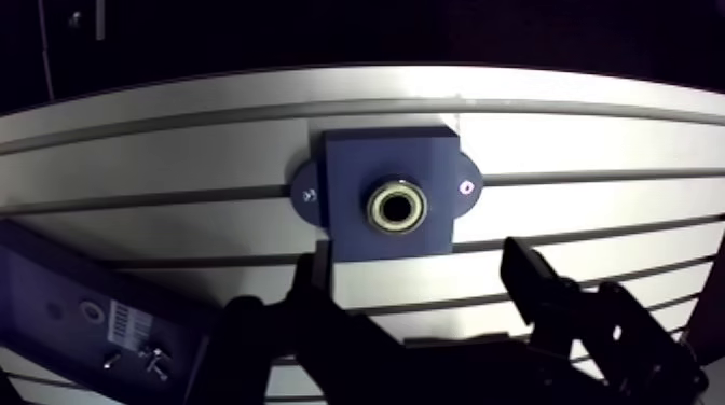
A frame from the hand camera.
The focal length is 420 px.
Can you tell how far the table @ (604, 140) is from the camera? 25.1 centimetres
Let me know the depth of the bearing @ (397, 207). 23.2 centimetres
Depth of the surface at (424, 228) from the viewer? 24.3 centimetres
Could you work out the distance between the housing @ (345, 172) and the bearing @ (397, 207)? 3.5 centimetres
How much distance separates the camera from the surface at (154, 168)? 24.2 centimetres
